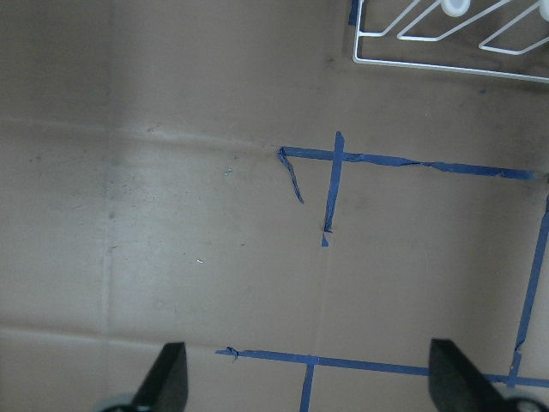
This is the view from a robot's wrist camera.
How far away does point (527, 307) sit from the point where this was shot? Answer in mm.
around 457 mm
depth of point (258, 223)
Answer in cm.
around 44.7 cm
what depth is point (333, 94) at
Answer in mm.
around 423 mm
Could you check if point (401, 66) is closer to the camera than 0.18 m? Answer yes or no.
no
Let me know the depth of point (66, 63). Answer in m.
around 0.422 m
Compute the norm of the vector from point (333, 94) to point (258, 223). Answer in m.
around 0.162 m
